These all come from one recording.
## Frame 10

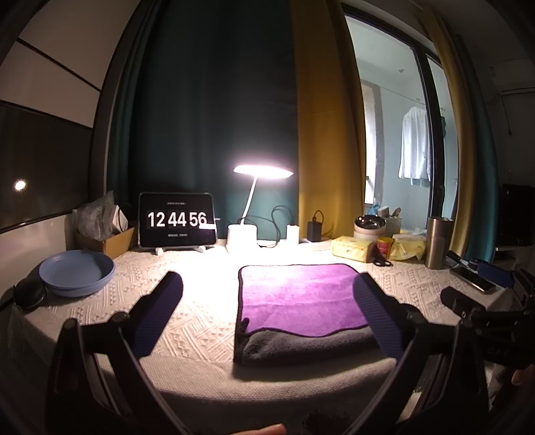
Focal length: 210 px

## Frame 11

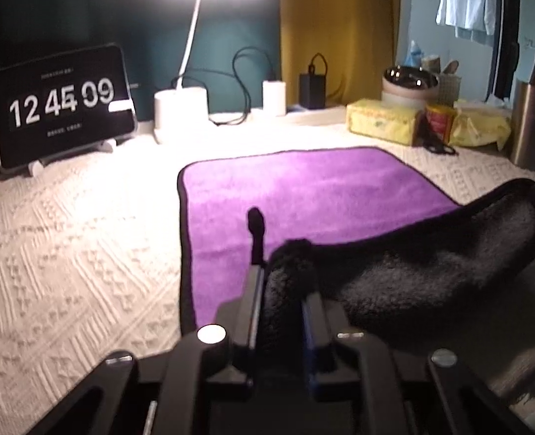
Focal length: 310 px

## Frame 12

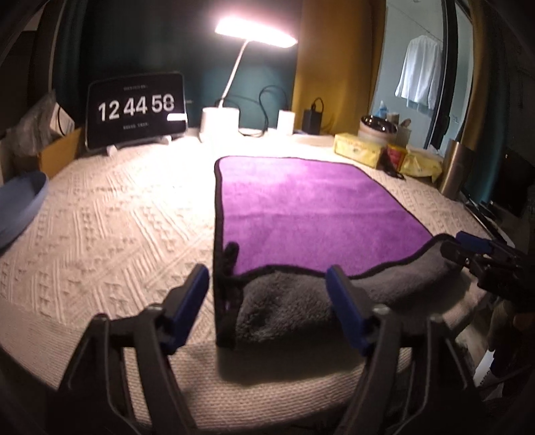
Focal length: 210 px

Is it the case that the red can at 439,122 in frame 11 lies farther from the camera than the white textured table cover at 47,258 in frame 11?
yes
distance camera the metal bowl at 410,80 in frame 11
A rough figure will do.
The metal bowl at 410,80 in frame 11 lies at roughly 54 centimeters from the camera.
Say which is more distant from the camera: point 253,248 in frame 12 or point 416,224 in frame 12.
Of point 253,248 in frame 12 and point 416,224 in frame 12, the more distant from the viewpoint is point 416,224 in frame 12.
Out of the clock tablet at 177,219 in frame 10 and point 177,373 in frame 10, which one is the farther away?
Out of the clock tablet at 177,219 in frame 10 and point 177,373 in frame 10, the one further from the camera is the clock tablet at 177,219 in frame 10.
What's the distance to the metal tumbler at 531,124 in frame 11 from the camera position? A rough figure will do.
The camera is separated from the metal tumbler at 531,124 in frame 11 by 35 centimeters.
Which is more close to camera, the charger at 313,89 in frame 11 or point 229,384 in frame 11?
Of point 229,384 in frame 11 and the charger at 313,89 in frame 11, the one nearer the lens is point 229,384 in frame 11.
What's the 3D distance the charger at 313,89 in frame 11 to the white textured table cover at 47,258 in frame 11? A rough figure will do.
A string stretched from the charger at 313,89 in frame 11 to the white textured table cover at 47,258 in frame 11 would measure 50 centimeters.
